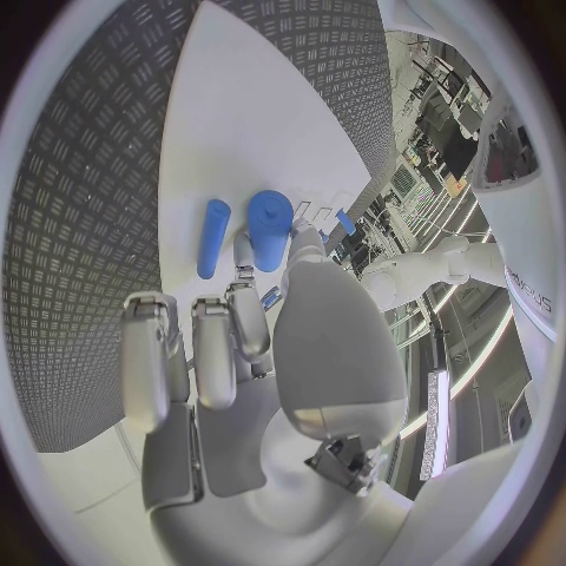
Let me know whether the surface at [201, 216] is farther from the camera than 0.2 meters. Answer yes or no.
no
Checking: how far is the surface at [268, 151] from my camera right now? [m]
~0.089 meters
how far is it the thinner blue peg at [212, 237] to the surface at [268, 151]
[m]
~0.056 meters
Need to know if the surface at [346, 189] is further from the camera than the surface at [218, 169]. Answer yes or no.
yes
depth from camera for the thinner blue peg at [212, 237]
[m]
~0.088 meters
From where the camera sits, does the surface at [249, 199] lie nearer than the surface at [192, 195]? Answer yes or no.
no
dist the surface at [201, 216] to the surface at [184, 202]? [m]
~0.016 meters
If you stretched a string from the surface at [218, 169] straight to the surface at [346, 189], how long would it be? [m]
~0.225 meters
